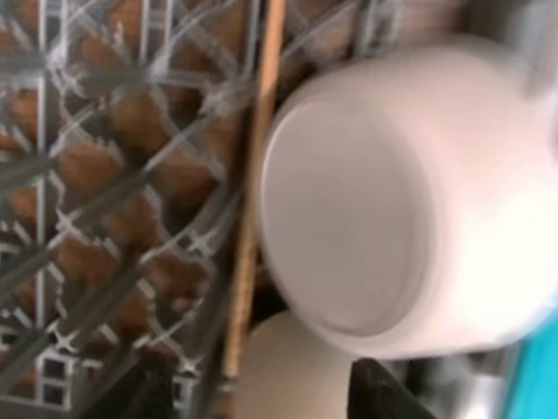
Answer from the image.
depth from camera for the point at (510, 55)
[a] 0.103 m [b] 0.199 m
[b]
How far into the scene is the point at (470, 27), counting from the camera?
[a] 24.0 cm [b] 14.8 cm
[a]
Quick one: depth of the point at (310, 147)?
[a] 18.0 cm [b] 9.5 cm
[a]
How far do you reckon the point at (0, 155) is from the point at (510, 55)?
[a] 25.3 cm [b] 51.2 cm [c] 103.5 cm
[a]
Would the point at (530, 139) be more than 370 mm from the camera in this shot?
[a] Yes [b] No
[b]
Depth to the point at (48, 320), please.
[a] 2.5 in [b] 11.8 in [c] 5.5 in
[b]
